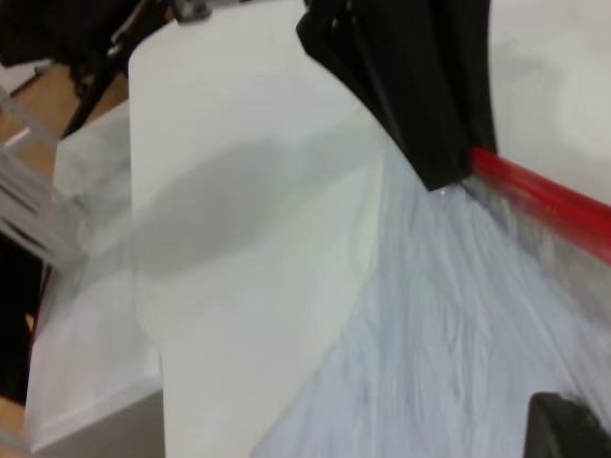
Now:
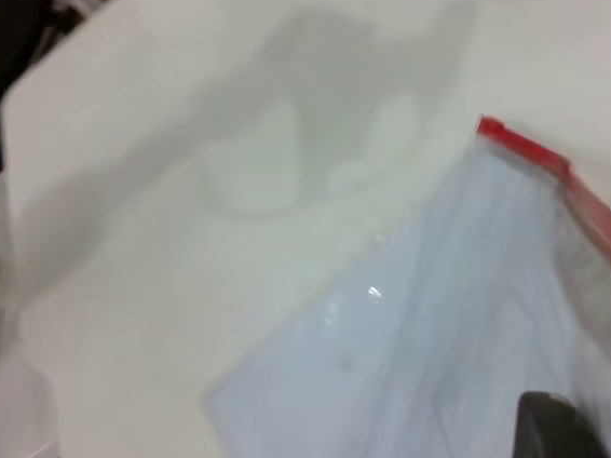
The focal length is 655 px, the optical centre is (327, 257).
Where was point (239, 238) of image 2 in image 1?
[359, 255]
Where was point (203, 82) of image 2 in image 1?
[339, 91]
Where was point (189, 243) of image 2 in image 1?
[307, 249]
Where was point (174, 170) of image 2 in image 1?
[299, 173]
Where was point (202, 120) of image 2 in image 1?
[333, 129]
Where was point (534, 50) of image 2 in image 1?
out of view
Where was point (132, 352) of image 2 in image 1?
[238, 344]
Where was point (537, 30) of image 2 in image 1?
out of view
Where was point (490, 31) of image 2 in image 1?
out of view
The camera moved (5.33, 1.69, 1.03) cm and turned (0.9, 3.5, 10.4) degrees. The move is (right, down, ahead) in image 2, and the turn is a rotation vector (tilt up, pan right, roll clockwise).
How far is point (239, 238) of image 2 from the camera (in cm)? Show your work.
Same point in image 1: (359, 255)
Lens distortion: small
With the camera's turn undone = (359, 255) rotated by (-0.9, -3.5, -10.4) degrees = (319, 263)
Parallax in x = 319 - 239 = 80 px
Pixels from centre = 319 - 327 = -8 px
Depth = (focal length * move right - pixels from centre * move ahead) / parallax = (655 * 5.33 - (-8) * 1.03) / 80 = (3491.15 - (-8.24)) / 80 = 3499.39 / 80 = 43.7 cm
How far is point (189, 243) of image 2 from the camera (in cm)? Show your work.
Same point in image 1: (307, 249)
Lens distortion: small
With the camera's turn undone = (307, 249) rotated by (-0.9, -3.5, -10.4) degrees = (267, 267)
Parallax in x = 267 - 189 = 78 px
Pixels from centre = 267 - 327 = -60 px
Depth = (focal length * move right - pixels from centre * move ahead) / parallax = (655 * 5.33 - (-60) * 1.03) / 78 = (3491.15 - (-61.8)) / 78 = 3552.95 / 78 = 45.6 cm
